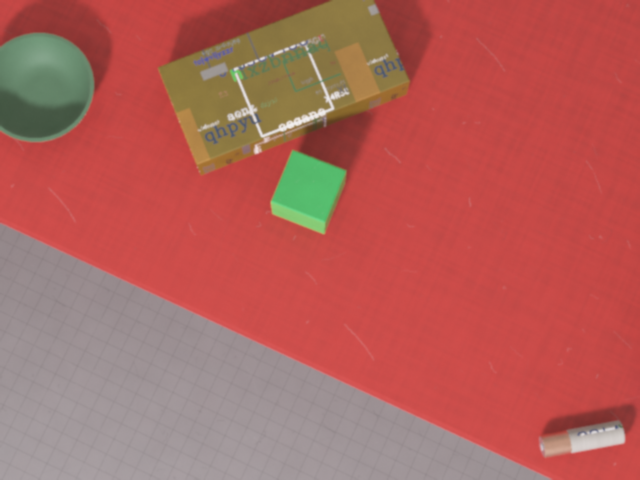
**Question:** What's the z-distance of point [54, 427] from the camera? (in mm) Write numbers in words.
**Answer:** one thousand five hundred sixty-one millimetres

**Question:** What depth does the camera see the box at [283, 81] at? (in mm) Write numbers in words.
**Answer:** nine hundred seventy-seven millimetres

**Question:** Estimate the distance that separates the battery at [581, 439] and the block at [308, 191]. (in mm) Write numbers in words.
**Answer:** two hundred ninety-two millimetres

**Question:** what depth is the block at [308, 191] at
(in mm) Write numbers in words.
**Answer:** nine hundred fifty millimetres

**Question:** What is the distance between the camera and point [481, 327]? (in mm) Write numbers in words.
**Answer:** nine hundred seventy-seven millimetres

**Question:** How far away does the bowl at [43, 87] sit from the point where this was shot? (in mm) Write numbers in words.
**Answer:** one thousand nine millimetres

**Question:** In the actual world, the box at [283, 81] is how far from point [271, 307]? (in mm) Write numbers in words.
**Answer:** one hundred eighty-six millimetres

